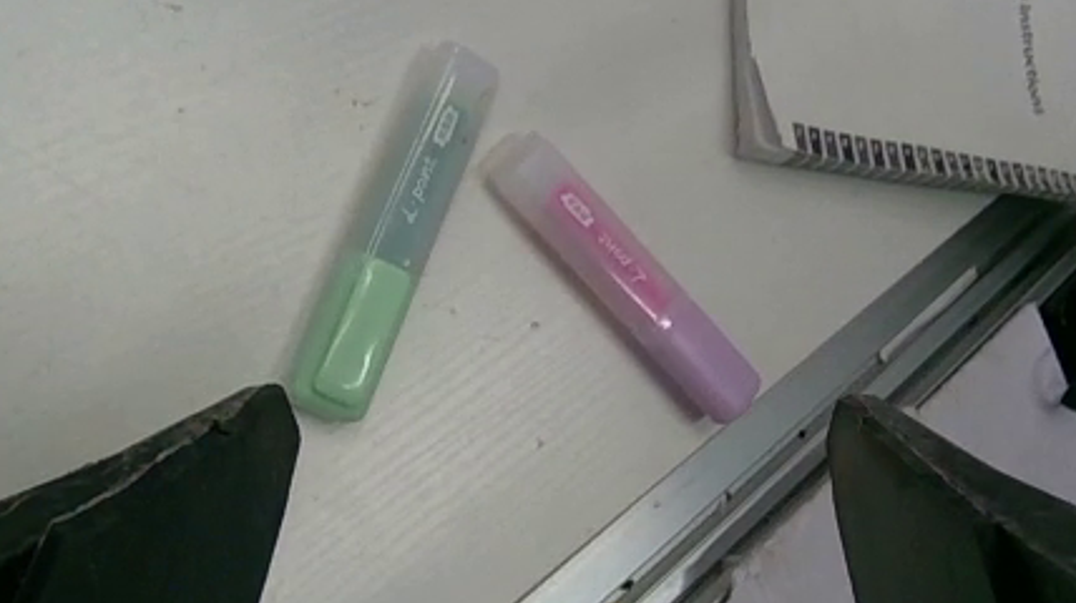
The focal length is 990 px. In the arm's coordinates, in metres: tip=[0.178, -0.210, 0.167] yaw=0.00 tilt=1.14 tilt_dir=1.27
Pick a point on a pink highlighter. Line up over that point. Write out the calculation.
Pink highlighter: pixel (536, 182)
Spot straight below the gripper: (293, 439)
Offset right in the image ≈ 0.067 m
Offset up in the image ≈ 0.080 m
Image right, in the arm's axes = (cos(yaw), sin(yaw)) = (cos(0.00), sin(0.00)) = (1.000, 0.000)
Image up, in the arm's axes = (-sin(yaw), cos(yaw)) = (0.000, 1.000)
Move = offset right · image right + offset up · image up = 0.067 · (1.000, 0.000) + 0.080 · (0.000, 1.000) = (0.067, 0.080) m
Target = tip + move = (0.178, -0.210) + (0.067, 0.080) = (0.245, -0.130) m
Length of the move = √(0.067² + 0.080²) = 0.104 m
Lined up to begin with (within 0.02 m)? 0.104 ≥ 0.02, so no
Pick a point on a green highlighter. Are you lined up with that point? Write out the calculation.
Green highlighter: pixel (363, 307)
Spot straight below the gripper: (293, 439)
Offset right in the image ≈ 0.013 m
Offset up in the image ≈ 0.036 m
Image right, in the arm's axes = (cos(yaw), sin(yaw)) = (cos(0.00), sin(0.00)) = (1.000, 0.000)
Image up, in the arm's axes = (-sin(yaw), cos(yaw)) = (0.000, 1.000)
Move = offset right · image right + offset up · image up = 0.013 · (1.000, 0.000) + 0.036 · (0.000, 1.000) = (0.013, 0.036) m
Target = tip + move = (0.178, -0.210) + (0.013, 0.036) = (0.191, -0.174) m
Length of the move = √(0.013² + 0.036²) = 0.038 m
Lined up (within 0.02 m)? 0.038 ≥ 0.02, so no
